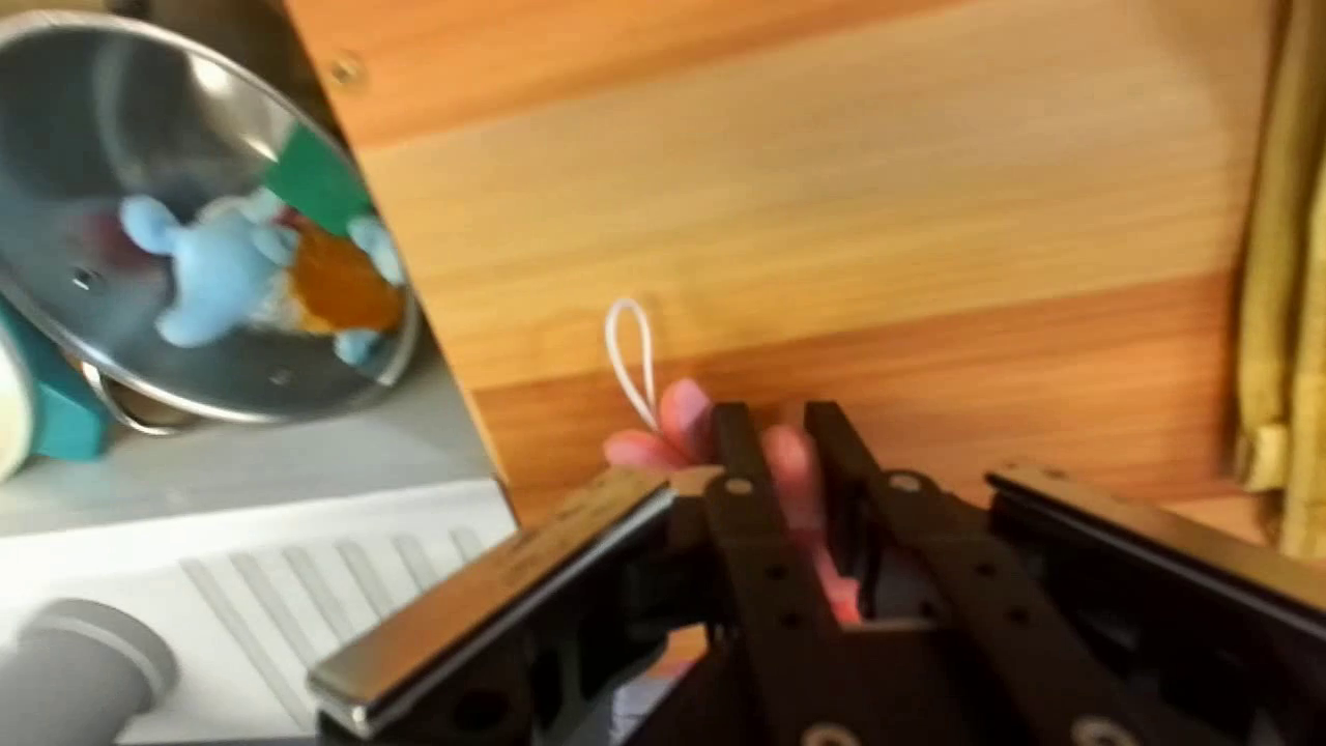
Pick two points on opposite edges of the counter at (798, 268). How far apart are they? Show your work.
Real size: about 17.2 cm
Endpoints: (409, 268), (1235, 268)
Size in the image = 1235 - 409 = 826 px
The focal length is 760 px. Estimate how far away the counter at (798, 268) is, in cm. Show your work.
Distance = focal length * real size / size in the image = 760 * 17.2 / 826 = 15.8 cm
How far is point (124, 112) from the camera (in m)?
0.237
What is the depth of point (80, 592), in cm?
24.9
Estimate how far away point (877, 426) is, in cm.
17.9
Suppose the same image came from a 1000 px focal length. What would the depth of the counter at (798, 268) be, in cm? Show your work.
Distance = focal length * real size / size in the image = 1000 * 17.2 / 826 = 20.8 cm
